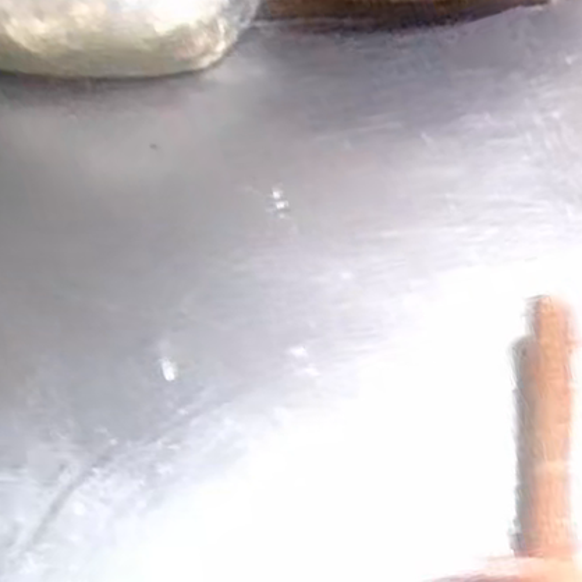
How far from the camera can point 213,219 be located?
67.0cm

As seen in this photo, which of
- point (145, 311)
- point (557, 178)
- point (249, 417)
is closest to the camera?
point (249, 417)

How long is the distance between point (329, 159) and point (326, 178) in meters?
0.025

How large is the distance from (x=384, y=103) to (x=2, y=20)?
0.290 m

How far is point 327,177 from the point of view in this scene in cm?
70.2

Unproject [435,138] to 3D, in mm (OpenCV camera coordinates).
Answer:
(103, -110, 736)

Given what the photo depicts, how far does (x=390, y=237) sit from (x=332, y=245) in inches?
1.53

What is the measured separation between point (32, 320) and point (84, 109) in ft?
0.771

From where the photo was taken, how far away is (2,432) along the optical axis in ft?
1.803

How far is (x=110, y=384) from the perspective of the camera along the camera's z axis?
575 mm

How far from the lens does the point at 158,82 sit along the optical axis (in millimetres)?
791

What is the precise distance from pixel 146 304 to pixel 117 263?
4.0 cm

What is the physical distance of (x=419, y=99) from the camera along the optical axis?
772 mm

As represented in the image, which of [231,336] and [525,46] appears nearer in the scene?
[231,336]

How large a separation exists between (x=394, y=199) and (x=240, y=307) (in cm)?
14.0

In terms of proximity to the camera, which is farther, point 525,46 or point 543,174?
point 525,46

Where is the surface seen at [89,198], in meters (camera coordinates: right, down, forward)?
(-0.132, -0.061, 0.686)

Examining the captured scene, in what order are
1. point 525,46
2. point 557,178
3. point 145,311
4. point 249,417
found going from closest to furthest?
point 249,417 < point 145,311 < point 557,178 < point 525,46

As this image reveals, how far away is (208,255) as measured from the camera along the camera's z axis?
645 millimetres

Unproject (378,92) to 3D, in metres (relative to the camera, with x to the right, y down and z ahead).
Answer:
(0.067, -0.152, 0.787)

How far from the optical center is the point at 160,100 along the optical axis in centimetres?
78.7

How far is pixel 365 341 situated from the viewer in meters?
0.595
